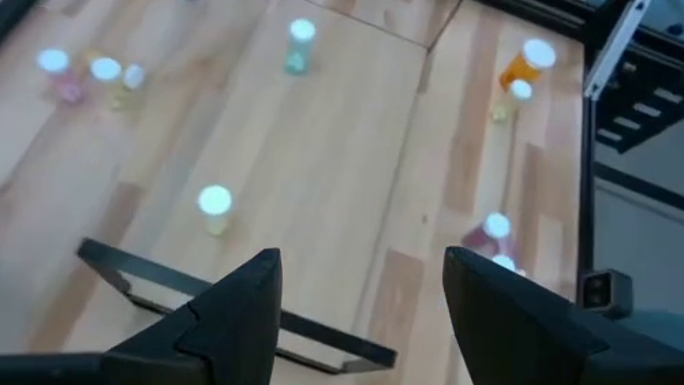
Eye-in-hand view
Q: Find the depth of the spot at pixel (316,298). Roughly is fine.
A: About 407 mm
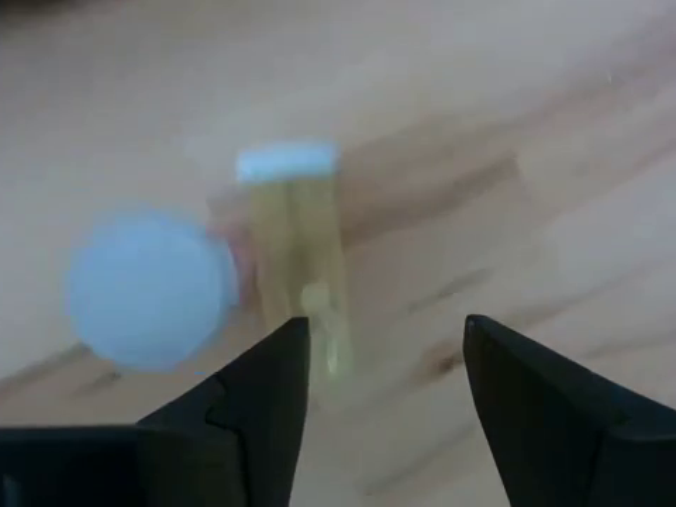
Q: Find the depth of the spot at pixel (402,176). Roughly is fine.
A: About 136 mm
